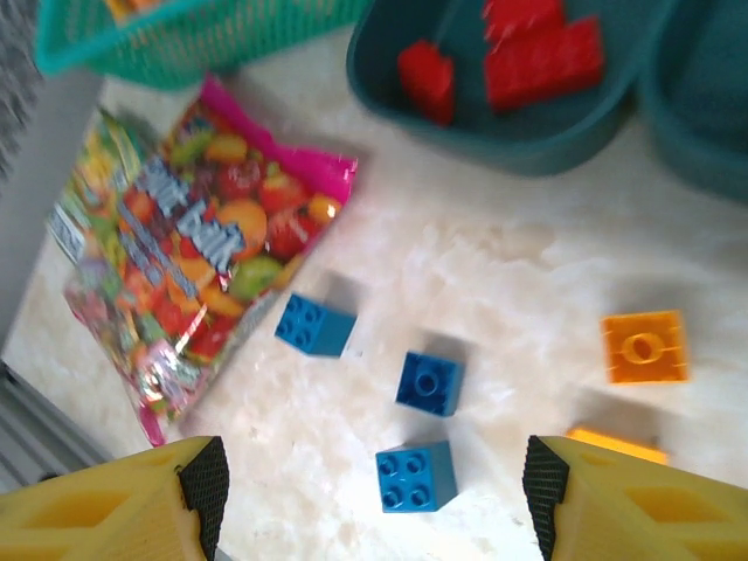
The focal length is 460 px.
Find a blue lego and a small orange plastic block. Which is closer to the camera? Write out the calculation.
Blue lego: pixel (429, 379), depth ≈ 26.9 cm
Small orange plastic block: pixel (645, 344), depth ≈ 20.6 cm
Compare the depths: 20.6 < 26.9
Closer to the camera: small orange plastic block
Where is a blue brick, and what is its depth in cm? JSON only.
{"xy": [416, 476], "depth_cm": 24.3}
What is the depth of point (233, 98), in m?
0.380
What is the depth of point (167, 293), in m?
0.334
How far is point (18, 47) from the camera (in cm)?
49.9
